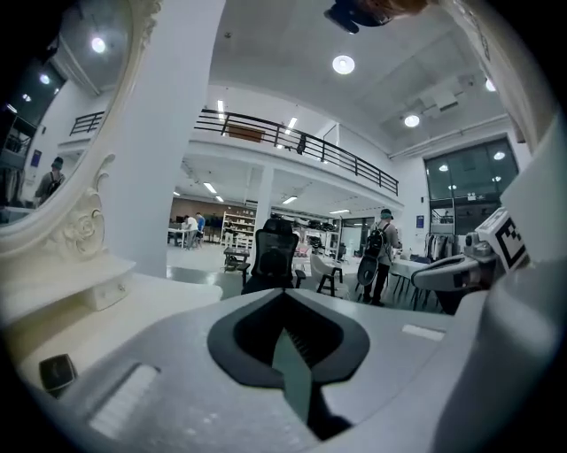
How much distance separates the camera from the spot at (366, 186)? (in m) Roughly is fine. about 3.7 metres
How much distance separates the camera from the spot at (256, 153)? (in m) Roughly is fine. about 2.7 metres
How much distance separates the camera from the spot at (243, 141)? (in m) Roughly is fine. about 2.6 metres
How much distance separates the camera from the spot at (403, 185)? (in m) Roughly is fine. about 4.2 metres
